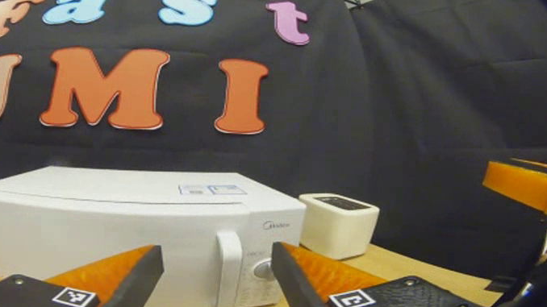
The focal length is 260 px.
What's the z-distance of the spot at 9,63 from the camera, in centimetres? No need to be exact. 43 cm
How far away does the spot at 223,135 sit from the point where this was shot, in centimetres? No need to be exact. 69 cm
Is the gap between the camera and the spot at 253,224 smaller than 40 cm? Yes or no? yes
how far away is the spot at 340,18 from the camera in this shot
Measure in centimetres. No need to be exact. 84 cm
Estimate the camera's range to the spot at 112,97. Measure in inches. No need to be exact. 24 in
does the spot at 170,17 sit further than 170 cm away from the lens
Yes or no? no
